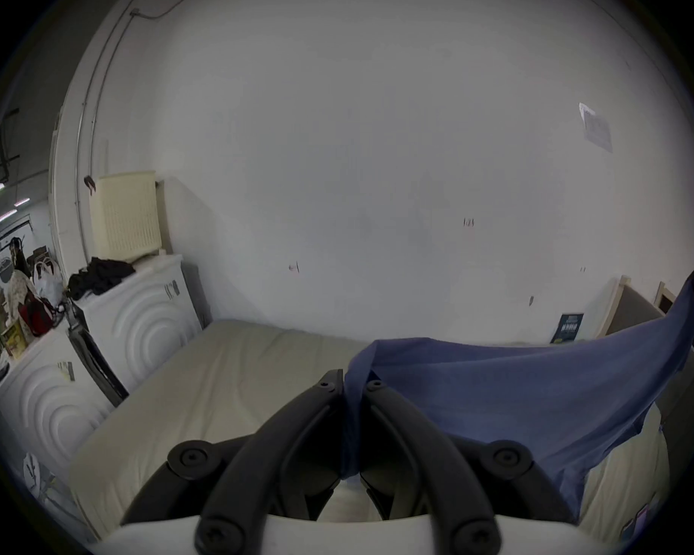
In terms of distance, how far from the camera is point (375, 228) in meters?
0.703

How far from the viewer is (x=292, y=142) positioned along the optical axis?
66.3cm

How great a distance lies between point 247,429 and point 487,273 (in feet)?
2.829

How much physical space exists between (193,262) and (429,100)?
4.208ft

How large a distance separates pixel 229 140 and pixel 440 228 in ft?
3.049

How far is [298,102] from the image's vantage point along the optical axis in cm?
59.2

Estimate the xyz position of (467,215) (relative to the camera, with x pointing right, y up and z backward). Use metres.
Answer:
(0.382, 0.197, -0.593)

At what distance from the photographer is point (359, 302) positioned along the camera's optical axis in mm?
821

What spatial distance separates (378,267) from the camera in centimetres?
74.8

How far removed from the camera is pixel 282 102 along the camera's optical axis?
604mm

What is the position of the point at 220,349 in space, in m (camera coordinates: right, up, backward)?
(-0.474, -0.268, -0.682)

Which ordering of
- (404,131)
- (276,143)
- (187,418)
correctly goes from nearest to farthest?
(187,418) → (404,131) → (276,143)

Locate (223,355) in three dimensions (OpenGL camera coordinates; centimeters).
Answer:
(-44.2, -28.0, -65.3)

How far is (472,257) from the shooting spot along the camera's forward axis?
2.086ft

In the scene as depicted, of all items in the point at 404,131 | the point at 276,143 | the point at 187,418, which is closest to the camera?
the point at 187,418

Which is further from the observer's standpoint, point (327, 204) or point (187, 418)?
point (327, 204)

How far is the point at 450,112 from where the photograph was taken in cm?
48.0

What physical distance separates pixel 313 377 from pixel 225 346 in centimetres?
37.7

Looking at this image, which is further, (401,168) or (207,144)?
(207,144)

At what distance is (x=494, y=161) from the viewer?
1.635ft

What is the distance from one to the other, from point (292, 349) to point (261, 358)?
0.110 meters

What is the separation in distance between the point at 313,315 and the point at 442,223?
0.630 meters
